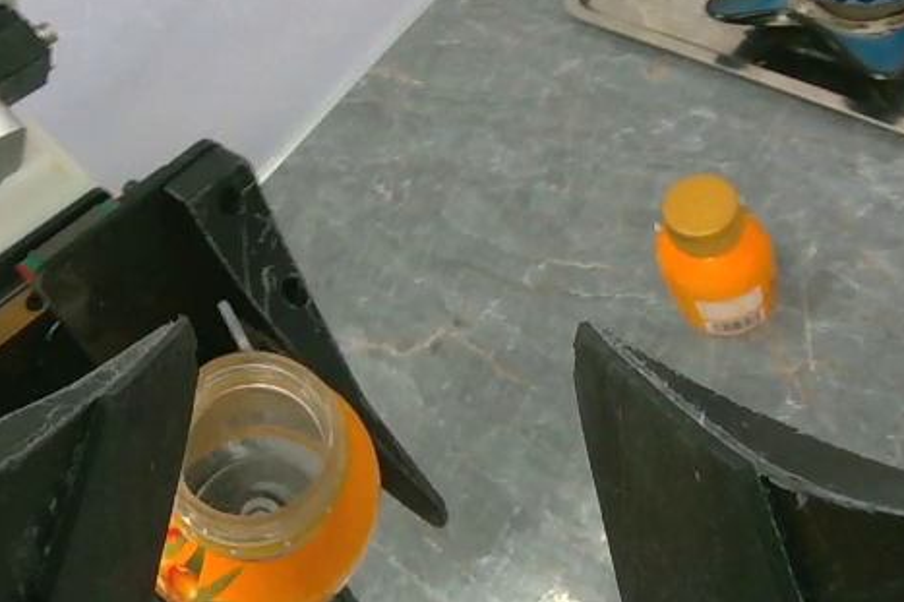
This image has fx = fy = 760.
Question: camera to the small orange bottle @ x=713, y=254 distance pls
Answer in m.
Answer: It's about 0.41 metres away.

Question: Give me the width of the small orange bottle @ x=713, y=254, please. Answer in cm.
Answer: Somewhere near 6 centimetres.

